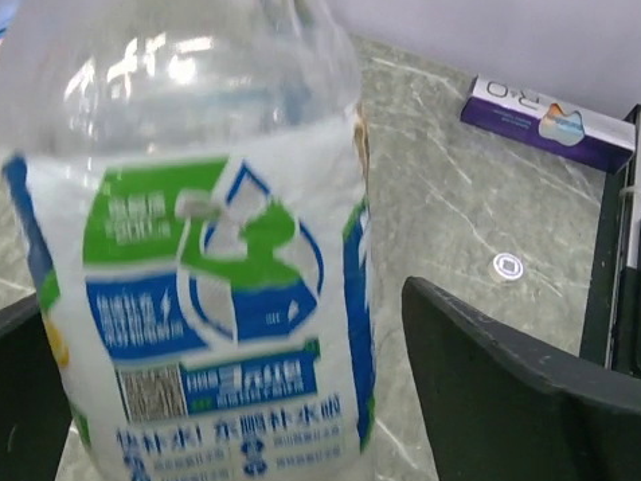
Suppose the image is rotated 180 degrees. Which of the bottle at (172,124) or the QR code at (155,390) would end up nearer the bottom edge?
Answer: The bottle
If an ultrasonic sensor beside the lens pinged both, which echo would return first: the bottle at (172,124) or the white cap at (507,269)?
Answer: The bottle
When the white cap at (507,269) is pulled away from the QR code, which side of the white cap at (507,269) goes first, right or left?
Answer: Right
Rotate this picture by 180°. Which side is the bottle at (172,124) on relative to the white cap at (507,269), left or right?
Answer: Right
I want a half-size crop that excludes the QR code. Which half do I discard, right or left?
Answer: Left
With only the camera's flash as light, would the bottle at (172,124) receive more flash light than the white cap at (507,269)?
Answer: Yes
